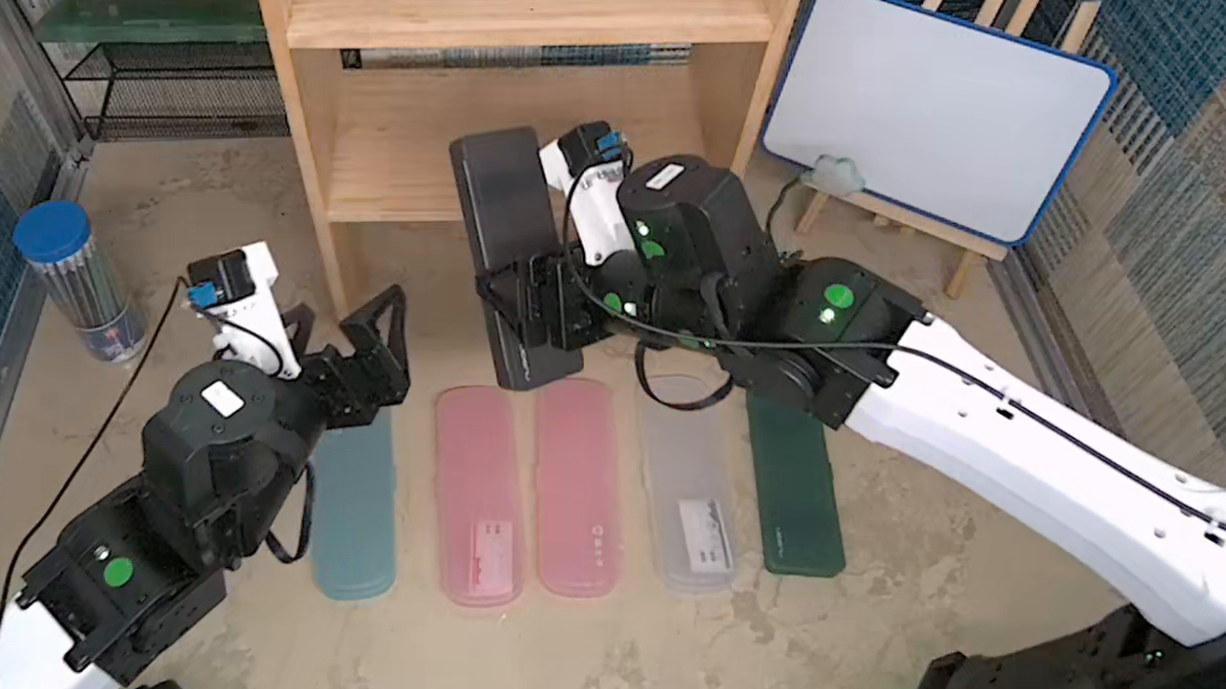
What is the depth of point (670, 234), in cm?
51.6
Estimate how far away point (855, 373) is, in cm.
47.0
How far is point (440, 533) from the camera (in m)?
0.883
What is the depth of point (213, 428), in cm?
48.8
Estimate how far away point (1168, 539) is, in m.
0.421
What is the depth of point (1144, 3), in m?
0.908
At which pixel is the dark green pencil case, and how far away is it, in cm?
(801, 532), 86.2 cm
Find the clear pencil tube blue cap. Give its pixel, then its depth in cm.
(55, 237), 86.6 cm
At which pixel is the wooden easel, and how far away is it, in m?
(1033, 4), 0.900 m
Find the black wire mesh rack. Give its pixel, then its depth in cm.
(120, 90), 120.0 cm
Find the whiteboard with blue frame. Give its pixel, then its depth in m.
(992, 130), 0.923 m
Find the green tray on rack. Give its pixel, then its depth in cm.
(89, 11), 101.0 cm
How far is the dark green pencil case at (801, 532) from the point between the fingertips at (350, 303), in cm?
49.0
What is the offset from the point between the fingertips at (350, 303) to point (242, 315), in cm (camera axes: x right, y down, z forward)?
-5.4, -0.3, -10.7
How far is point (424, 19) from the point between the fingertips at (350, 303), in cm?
22.5
